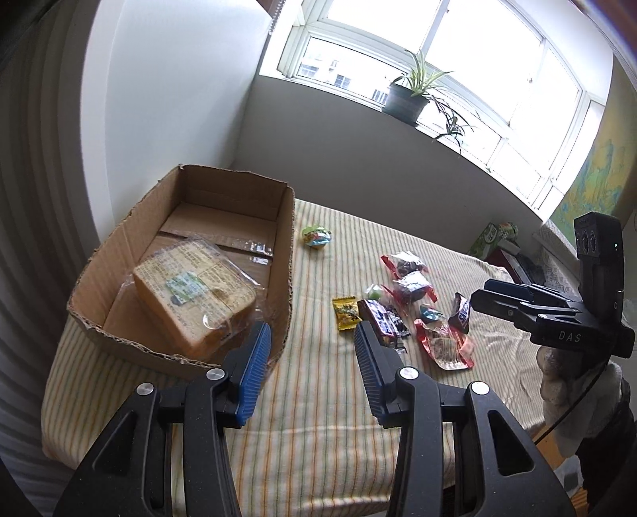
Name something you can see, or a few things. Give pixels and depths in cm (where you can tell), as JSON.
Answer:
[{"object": "wrapped bread loaf", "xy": [195, 294], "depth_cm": 18.2}, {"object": "cardboard box", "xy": [278, 254]}]

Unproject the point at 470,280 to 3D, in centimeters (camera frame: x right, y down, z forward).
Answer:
(32.3, 3.4, 43.2)

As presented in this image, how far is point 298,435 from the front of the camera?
0.528 feet

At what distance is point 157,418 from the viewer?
0.056 m

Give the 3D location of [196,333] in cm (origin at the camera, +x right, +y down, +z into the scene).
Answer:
(-8.4, 4.9, 15.7)

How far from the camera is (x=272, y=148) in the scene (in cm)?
74.2

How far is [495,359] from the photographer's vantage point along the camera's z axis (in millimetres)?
289

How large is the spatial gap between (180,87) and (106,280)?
288 mm

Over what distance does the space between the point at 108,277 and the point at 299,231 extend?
0.264 metres

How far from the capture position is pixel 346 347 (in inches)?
9.34

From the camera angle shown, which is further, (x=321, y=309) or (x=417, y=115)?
(x=417, y=115)

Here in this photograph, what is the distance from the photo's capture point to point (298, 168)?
0.793 meters

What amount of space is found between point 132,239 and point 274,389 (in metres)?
0.203

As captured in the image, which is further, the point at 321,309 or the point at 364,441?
the point at 321,309

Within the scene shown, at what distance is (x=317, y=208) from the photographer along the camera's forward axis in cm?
41.9

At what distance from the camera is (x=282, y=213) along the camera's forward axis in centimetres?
32.7

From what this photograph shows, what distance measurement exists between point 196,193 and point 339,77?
1.362m
